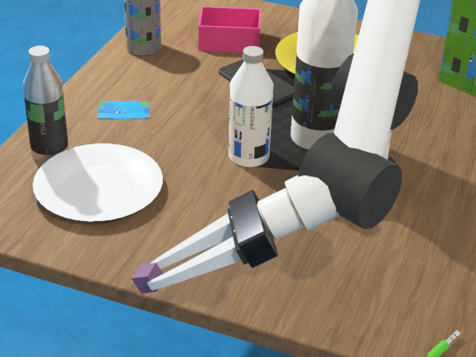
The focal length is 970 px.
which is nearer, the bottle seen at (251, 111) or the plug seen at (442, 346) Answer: The plug.
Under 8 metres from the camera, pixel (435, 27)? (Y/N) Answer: Y.
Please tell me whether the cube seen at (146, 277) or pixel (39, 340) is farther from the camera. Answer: Pixel (39, 340).
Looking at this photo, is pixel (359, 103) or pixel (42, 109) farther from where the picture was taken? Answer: Pixel (42, 109).
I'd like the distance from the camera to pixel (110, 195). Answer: 1.46 metres.
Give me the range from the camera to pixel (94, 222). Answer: 1.41 metres.
